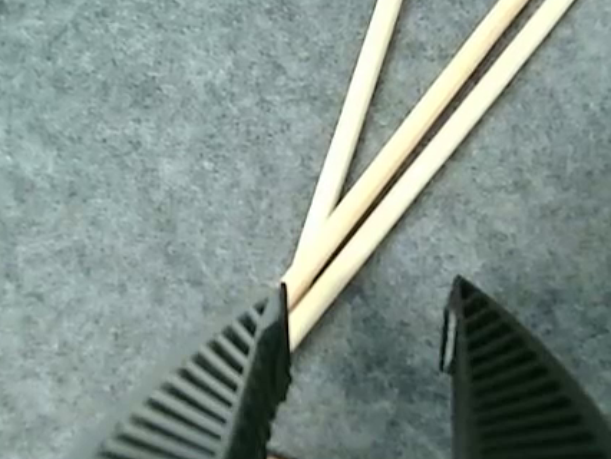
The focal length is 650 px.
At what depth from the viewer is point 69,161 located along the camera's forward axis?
166mm

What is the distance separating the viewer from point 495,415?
0.094 meters

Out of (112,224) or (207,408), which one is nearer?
(207,408)

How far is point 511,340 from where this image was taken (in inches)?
4.31

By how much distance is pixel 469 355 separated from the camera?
10.8cm

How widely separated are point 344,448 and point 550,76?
0.339 feet

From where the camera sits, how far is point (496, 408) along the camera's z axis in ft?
0.312

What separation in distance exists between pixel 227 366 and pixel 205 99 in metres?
0.079

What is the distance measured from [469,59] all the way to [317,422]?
95mm

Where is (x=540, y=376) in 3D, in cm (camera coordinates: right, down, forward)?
(3.7, 2.3, 10.0)

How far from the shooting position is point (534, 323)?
6.00 inches

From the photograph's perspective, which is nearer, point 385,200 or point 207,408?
point 207,408

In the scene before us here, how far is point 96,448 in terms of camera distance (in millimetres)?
93

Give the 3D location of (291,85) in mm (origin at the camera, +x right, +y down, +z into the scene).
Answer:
(-3, -36, 162)

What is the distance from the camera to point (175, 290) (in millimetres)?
162

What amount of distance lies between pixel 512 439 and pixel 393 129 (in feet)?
0.293

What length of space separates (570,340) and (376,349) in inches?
1.83

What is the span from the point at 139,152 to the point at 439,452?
0.103 m

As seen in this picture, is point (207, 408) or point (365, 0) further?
point (365, 0)

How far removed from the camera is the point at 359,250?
0.150m

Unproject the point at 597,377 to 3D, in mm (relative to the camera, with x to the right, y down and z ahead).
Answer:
(69, 35, 149)
